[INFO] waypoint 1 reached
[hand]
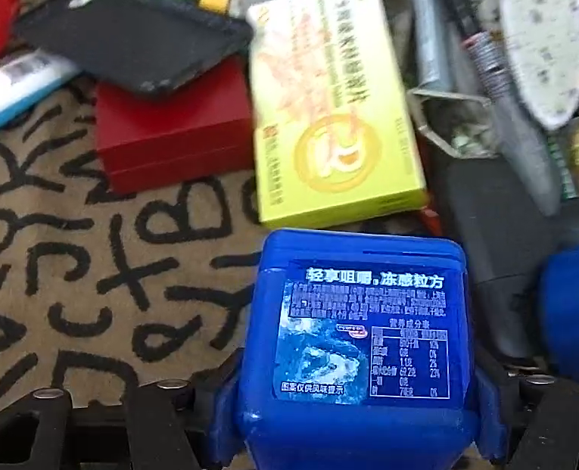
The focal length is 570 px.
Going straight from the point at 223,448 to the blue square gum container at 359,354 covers 36 mm.
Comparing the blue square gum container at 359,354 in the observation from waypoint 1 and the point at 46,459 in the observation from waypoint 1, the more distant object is the blue square gum container at 359,354 in the observation from waypoint 1.
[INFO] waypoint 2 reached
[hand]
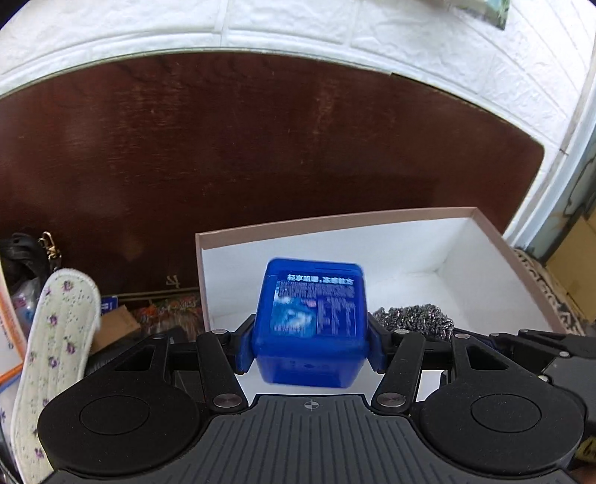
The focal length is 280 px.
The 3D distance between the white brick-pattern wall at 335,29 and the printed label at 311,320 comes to 216 mm.
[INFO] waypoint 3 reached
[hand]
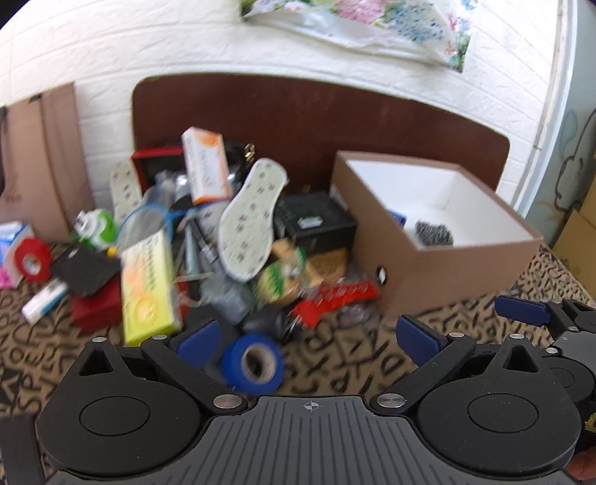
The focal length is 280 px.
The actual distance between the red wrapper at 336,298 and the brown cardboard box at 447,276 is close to 145 mm.
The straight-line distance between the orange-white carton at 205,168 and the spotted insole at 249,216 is 100 mm.
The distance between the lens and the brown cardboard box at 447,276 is 317 mm.
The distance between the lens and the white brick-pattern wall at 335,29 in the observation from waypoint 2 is 170 mm.
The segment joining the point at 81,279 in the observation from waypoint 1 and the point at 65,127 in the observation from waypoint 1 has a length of 90 mm.
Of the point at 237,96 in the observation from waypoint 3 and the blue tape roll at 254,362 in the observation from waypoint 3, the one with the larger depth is the point at 237,96 in the observation from waypoint 3.
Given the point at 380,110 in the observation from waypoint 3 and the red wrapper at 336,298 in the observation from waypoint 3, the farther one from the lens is the point at 380,110 in the observation from waypoint 3.
